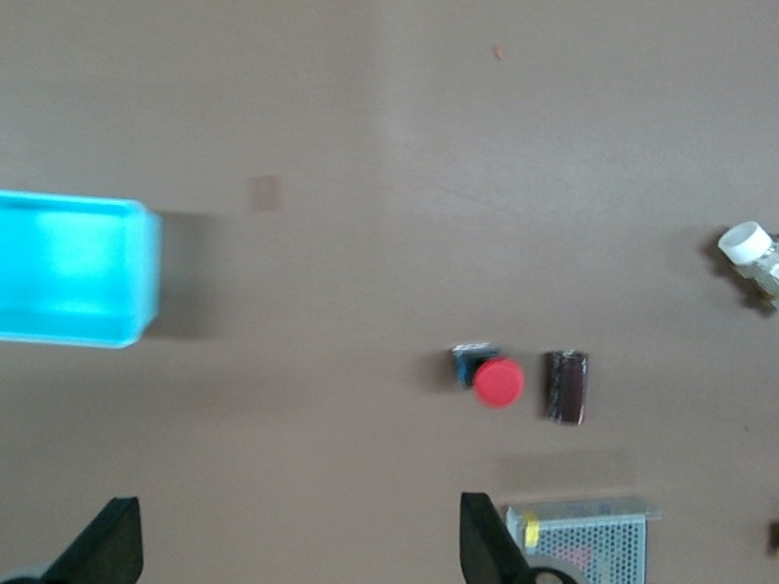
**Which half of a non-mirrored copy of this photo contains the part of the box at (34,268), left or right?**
left

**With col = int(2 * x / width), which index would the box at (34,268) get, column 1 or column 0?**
column 0

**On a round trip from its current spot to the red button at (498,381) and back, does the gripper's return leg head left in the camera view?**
yes

